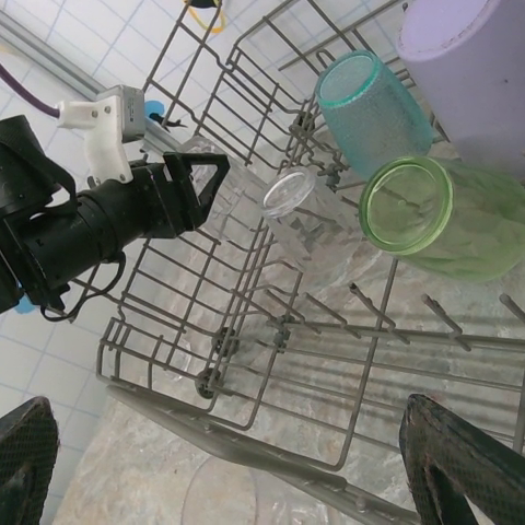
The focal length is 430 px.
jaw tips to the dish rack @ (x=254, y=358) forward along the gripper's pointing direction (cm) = 33
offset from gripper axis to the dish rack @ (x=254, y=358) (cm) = 3 to the right and 24 down
